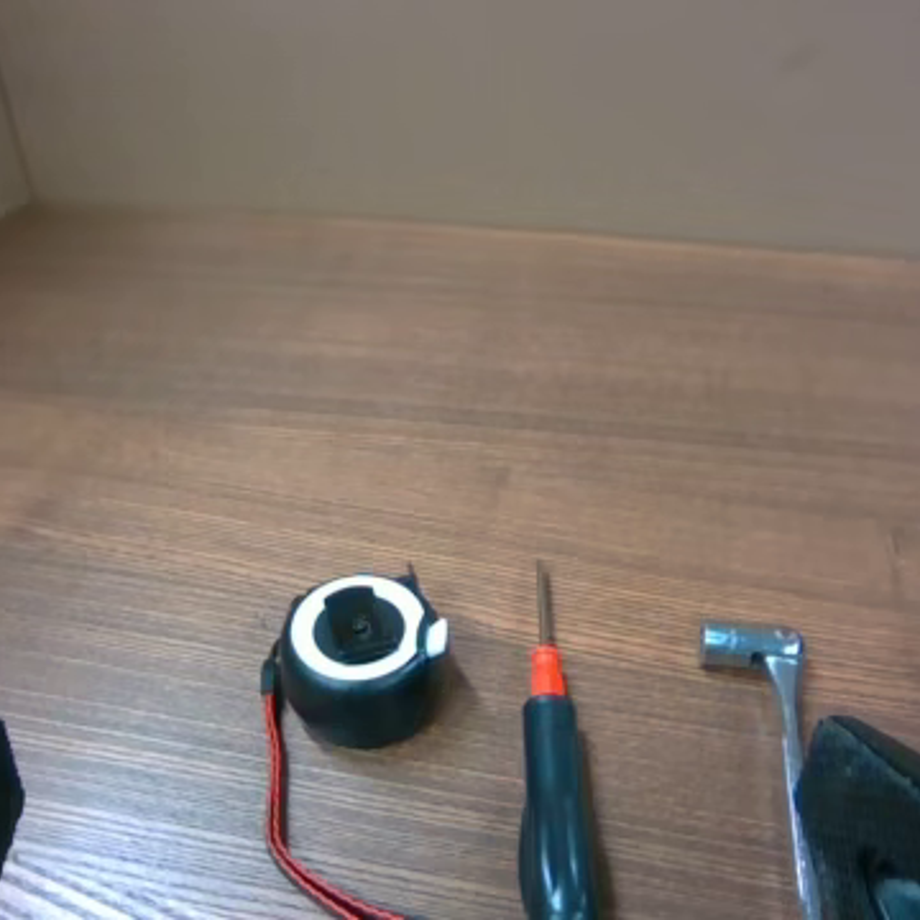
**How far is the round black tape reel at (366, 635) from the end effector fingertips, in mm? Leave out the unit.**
180

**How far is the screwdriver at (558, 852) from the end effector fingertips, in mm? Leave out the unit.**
152

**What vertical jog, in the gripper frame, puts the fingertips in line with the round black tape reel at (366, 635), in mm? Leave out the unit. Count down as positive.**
99

